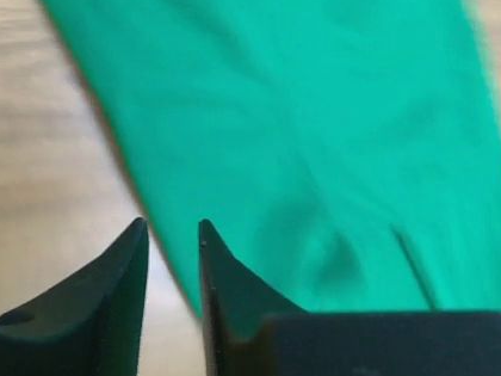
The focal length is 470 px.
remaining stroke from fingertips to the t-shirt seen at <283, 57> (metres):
0.12
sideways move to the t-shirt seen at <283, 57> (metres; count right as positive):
0.05
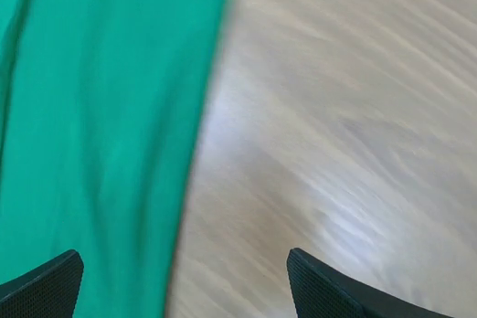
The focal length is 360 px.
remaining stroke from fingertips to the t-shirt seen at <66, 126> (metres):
0.15
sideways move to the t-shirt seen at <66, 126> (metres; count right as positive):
-0.09
